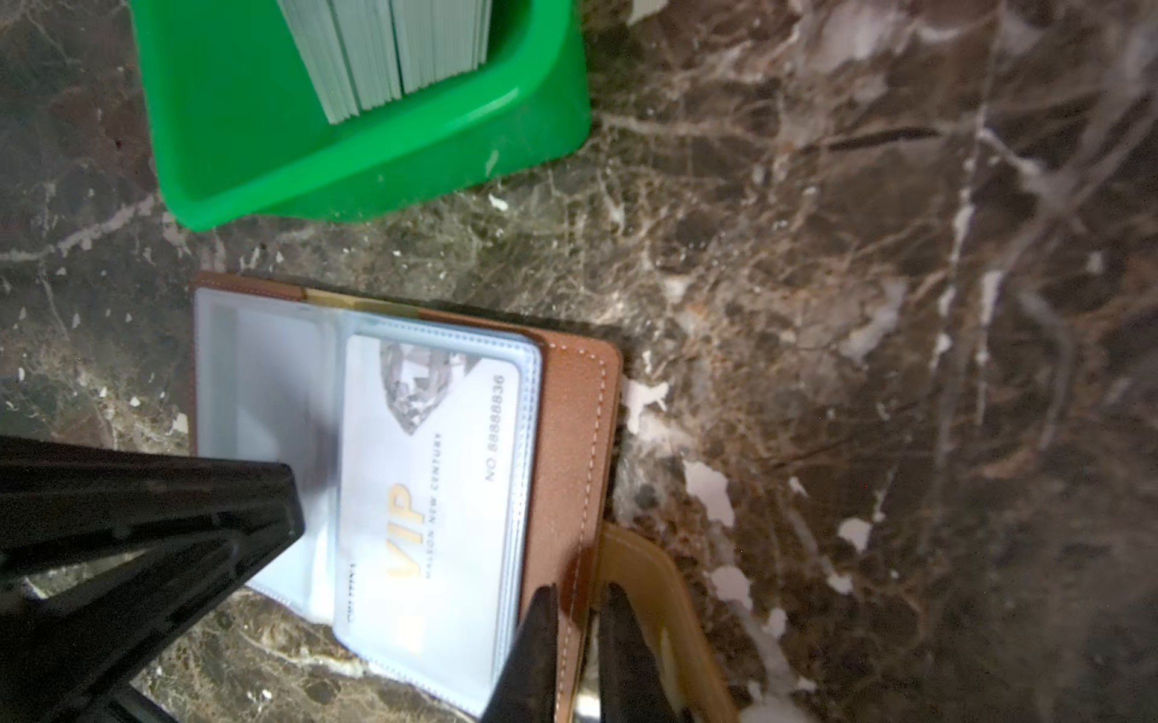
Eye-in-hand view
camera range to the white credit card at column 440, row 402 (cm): 10
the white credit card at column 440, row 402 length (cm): 9
